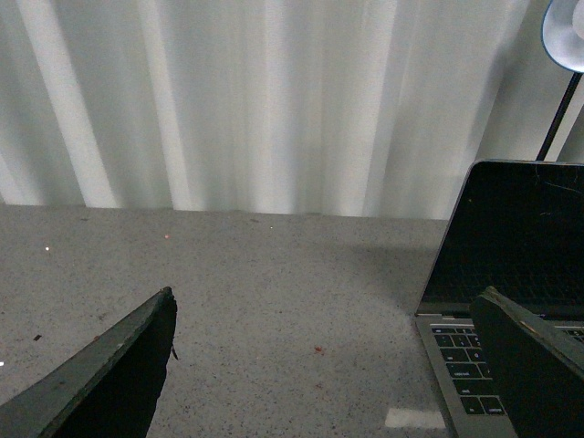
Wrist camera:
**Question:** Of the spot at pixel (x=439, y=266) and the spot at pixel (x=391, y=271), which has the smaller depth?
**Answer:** the spot at pixel (x=439, y=266)

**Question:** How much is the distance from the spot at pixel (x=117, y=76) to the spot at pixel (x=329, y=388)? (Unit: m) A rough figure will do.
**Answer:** 0.51 m

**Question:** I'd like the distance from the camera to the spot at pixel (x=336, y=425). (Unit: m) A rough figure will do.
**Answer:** 0.32 m

